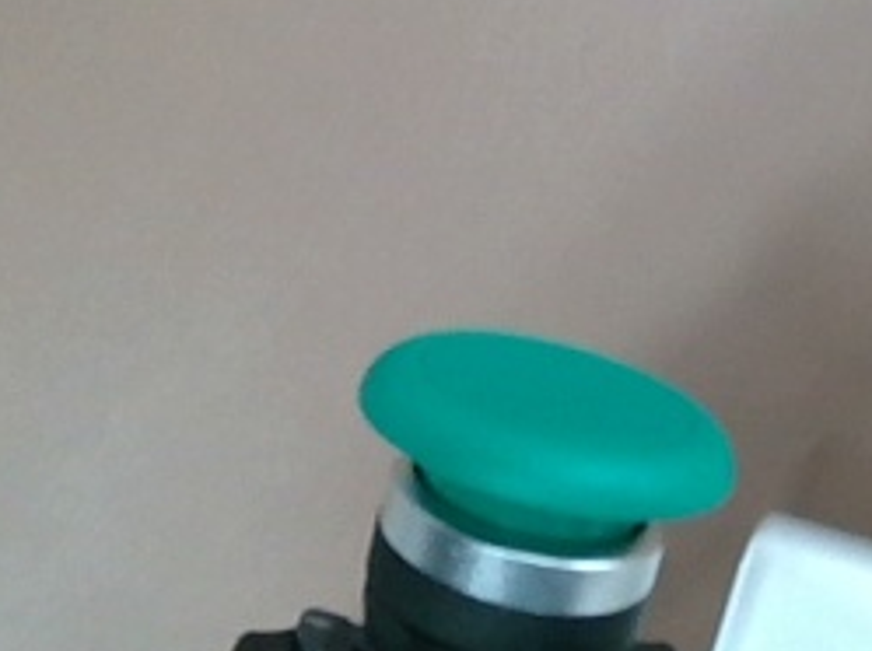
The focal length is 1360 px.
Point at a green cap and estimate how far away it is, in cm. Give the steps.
Location: (548, 449)
Edges: (364, 410), (732, 484)
Apparent size = √((732 − 364)² + (484 − 410)²) = 375 px
Physical size ≈ 3.8 cm
Distance from the camera = focal length × physical size ÷ apparent size = 1360 × 3.8 ÷ 375 = 13.8 cm
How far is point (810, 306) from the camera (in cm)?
41.9
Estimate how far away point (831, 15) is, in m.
0.398
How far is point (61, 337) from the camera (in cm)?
47.8
